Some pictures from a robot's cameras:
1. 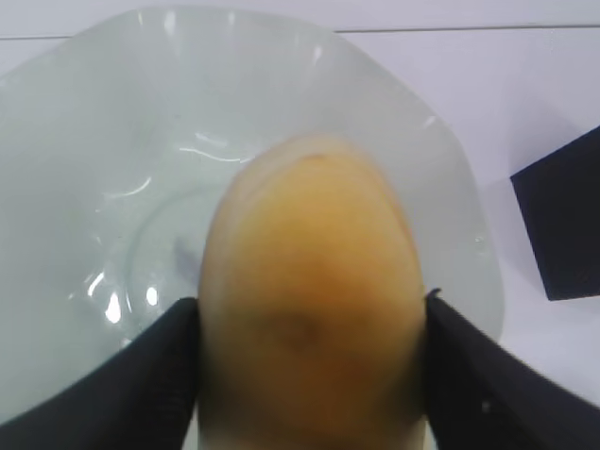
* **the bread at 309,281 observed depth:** 10.0 cm.
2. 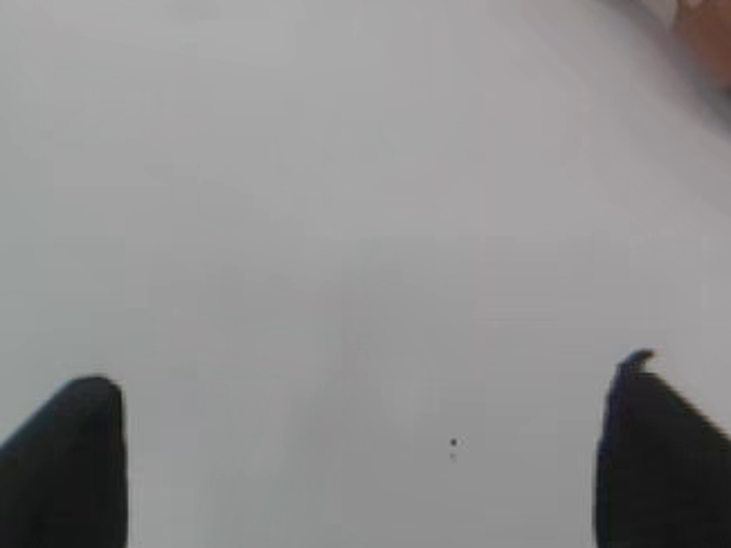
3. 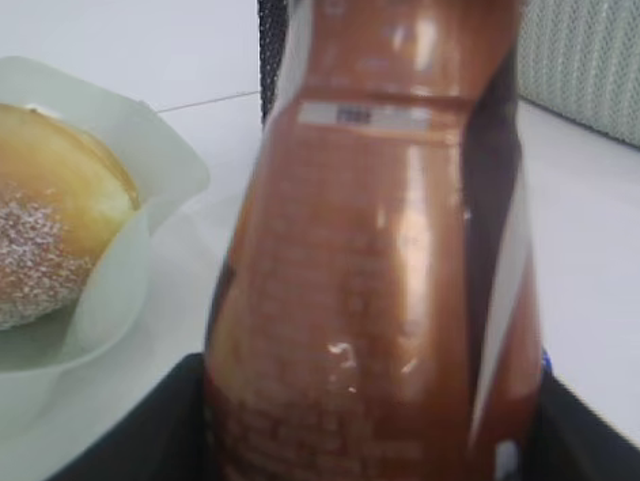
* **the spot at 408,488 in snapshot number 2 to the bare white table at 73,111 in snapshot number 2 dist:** 13.7 cm.
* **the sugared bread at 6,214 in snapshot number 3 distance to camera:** 17.3 cm.
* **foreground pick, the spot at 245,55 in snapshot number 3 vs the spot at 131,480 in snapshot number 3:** The spot at 131,480 in snapshot number 3.
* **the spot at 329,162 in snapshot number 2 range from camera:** 29.7 cm.
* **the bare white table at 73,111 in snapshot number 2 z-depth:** 28.7 cm.
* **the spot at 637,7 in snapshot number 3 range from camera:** 31.5 cm.
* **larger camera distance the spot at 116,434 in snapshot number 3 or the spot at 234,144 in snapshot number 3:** The spot at 234,144 in snapshot number 3.
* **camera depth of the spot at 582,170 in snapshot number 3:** 32.0 cm.
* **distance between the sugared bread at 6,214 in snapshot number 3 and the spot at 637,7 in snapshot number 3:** 29.1 cm.
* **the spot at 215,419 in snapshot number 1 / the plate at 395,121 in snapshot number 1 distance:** 14.9 cm.
